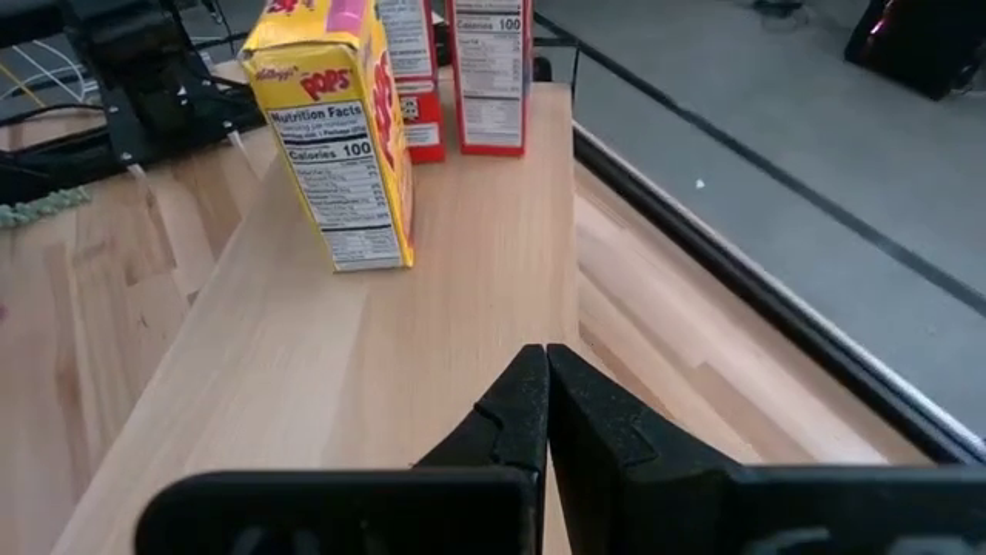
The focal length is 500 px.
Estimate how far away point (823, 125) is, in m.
2.020
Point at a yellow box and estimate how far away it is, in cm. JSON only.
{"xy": [313, 56], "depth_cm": 17.6}
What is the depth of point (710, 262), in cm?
45.0
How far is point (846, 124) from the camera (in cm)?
202.4
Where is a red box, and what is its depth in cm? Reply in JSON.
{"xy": [490, 125], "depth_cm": 30.9}
